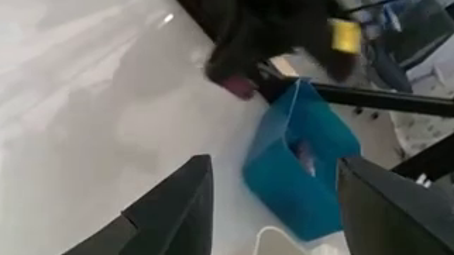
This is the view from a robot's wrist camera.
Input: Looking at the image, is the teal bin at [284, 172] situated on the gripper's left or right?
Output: right
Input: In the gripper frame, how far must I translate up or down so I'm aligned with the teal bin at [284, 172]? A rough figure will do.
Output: down: 17 centimeters
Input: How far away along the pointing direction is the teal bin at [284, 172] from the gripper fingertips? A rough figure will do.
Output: approx. 31 centimeters
